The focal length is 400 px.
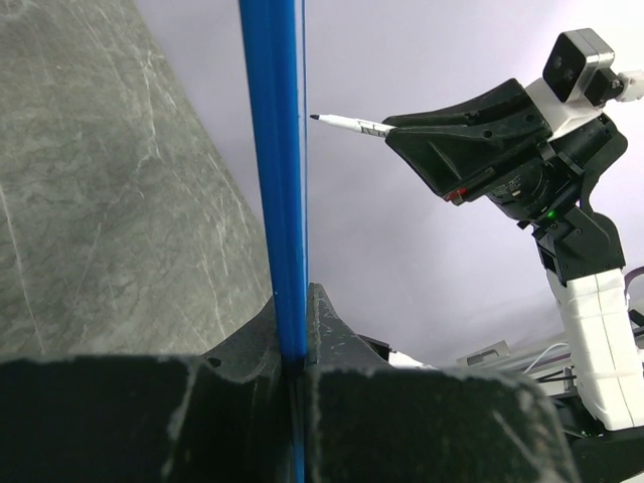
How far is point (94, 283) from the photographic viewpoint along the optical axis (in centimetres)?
33.9

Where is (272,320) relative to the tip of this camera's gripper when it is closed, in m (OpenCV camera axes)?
(-0.007, 0.002, -0.046)

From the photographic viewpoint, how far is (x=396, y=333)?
31.49 inches

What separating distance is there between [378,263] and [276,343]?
26.73 inches

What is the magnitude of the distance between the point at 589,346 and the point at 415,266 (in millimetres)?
366

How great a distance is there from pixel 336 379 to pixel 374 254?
0.724 metres

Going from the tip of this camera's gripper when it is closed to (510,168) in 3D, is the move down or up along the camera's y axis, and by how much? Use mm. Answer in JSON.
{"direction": "up", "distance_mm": 81}

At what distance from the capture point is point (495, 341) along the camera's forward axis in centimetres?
78.3

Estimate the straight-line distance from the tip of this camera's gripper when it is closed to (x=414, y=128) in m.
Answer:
0.211

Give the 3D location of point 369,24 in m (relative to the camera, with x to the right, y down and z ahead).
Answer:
(0.079, -0.354, 0.632)

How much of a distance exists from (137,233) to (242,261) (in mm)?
201

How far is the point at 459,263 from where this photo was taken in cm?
73.8

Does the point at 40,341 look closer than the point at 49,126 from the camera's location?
Yes

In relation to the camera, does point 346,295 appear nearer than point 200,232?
No

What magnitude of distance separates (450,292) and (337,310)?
0.223 meters

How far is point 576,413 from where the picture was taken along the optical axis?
44.4cm

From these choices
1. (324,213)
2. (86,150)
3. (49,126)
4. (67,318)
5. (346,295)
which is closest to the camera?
(67,318)

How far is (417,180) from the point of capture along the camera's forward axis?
699 millimetres

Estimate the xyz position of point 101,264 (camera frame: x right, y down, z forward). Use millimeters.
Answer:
(-199, 18, 354)

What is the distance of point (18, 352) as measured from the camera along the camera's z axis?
0.261 m

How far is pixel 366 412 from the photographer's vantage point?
0.032 meters

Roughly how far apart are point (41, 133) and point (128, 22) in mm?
336

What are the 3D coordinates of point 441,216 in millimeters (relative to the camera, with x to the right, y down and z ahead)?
(219, -49, 714)

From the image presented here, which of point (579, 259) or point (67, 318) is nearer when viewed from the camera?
point (67, 318)

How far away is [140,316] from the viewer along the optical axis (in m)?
0.370

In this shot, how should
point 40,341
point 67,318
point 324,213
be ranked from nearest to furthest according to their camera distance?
point 40,341 < point 67,318 < point 324,213

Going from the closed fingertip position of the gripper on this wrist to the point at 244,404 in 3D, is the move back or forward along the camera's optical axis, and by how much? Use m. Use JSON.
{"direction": "back", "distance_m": 0.102}
